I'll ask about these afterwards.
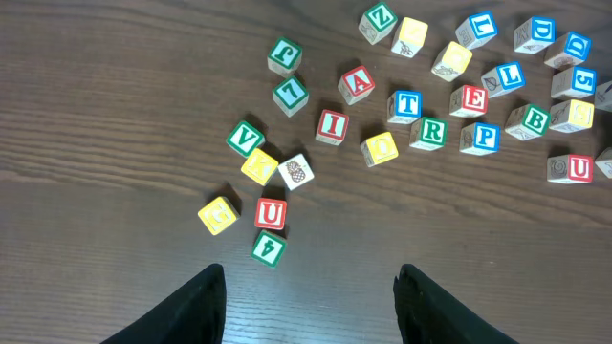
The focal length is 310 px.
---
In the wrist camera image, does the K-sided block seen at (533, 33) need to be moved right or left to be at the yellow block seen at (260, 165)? left
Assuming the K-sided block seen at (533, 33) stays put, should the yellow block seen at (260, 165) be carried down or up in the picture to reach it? up
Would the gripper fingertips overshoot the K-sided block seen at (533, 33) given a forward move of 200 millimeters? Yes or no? No.
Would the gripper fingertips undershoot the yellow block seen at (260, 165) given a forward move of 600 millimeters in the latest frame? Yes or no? No.
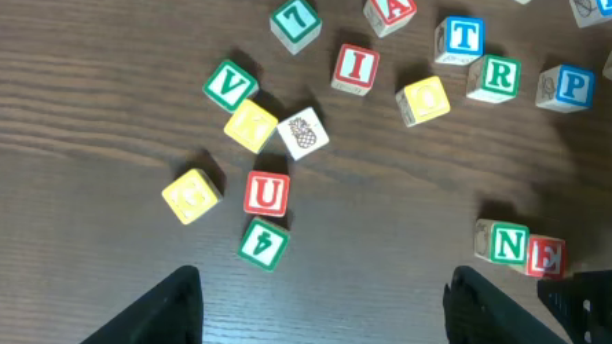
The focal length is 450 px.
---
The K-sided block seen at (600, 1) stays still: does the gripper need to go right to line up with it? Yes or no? Yes.
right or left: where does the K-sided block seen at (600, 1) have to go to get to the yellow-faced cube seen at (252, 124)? left
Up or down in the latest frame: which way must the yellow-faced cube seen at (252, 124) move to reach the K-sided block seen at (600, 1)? up
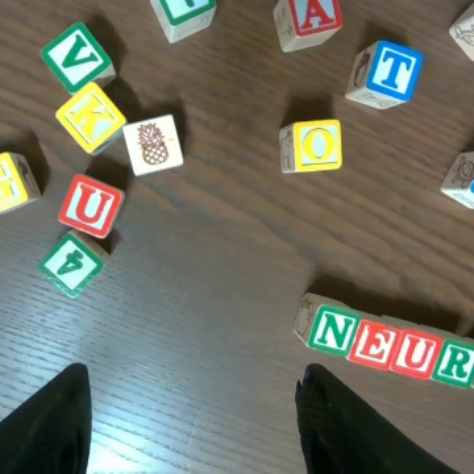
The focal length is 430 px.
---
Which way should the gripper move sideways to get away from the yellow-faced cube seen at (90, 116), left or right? right
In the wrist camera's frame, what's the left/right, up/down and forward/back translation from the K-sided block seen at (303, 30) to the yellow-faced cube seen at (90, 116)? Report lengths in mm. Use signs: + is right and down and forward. -124, +52, -4
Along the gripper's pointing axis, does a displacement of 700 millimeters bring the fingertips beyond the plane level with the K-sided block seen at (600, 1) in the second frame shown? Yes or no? Yes.
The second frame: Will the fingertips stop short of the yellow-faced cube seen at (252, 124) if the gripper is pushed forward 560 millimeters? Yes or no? No.
